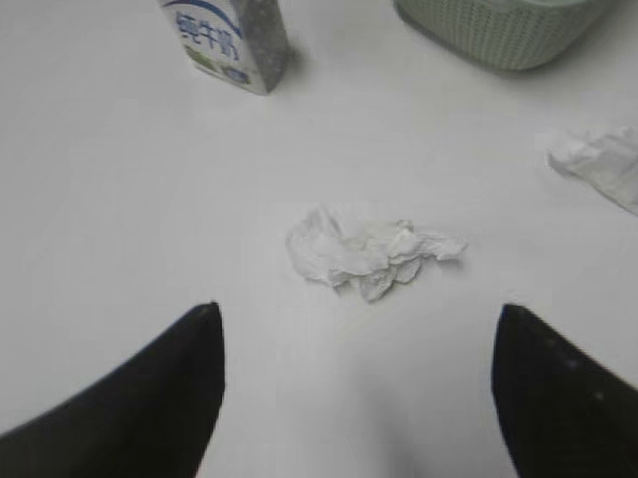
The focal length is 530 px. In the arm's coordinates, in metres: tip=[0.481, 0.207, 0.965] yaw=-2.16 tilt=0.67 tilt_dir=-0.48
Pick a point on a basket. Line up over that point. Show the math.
Basket: pixel (485, 26)
Spot straight below the gripper: (376, 357)
Error right in the image ≈ 0.066 m
Error up in the image ≈ 0.186 m
Image right, in the arm's axes = (cos(yaw), sin(yaw)) = (cos(-2.16), sin(-2.16)) = (-0.556, -0.831)
Image up, in the arm's axes = (-sin(yaw), cos(yaw)) = (0.831, -0.556)
Move = error right * image right + error up * image up = 0.066 * (-0.556, -0.831) + 0.186 * (0.831, -0.556) = (0.118, -0.158) m
New position = tip + move = (0.481, 0.207) + (0.118, -0.158) = (0.599, 0.049) m
Length of the move = sqrt(0.118^2 + (-0.158)^2) = 0.197 m
Already lined up (within 0.02 m)? 0.197 >= 0.02, so no
